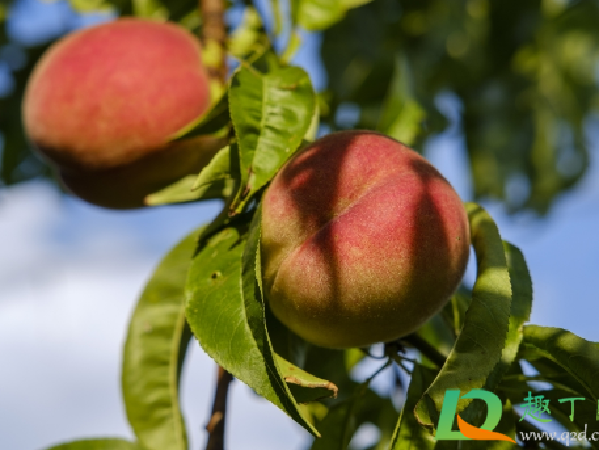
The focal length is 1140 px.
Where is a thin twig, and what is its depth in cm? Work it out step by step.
Position in the image: (425, 349)
Edges: (406, 336), (443, 362)
Size in the image = √((443 − 406)² + (362 − 336)²) = 45 px
True size ≈ 1.6 cm
Distance = focal length × true size / size in the image = 1140 × 1.6 / 45 = 40.5 cm
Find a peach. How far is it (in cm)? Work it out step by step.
Position in the image: (361, 242)
Edges: (313, 341), (403, 144)
Size in the image = √((403 − 313)² + (341 − 144)²) = 217 px
True size ≈ 7.0 cm
Distance = focal length × true size / size in the image = 1140 × 7.0 / 217 = 36.8 cm
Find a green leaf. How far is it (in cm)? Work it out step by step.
Position in the image: (476, 324)
Edges: (434, 427), (492, 219)
Size in the image = √((492 − 434)² + (427 − 219)²) = 216 px
True size ≈ 6.7 cm
Distance = focal length × true size / size in the image = 1140 × 6.7 / 216 = 35.4 cm
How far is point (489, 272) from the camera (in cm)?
36.8
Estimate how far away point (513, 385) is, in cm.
39.7
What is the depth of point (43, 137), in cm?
46.6
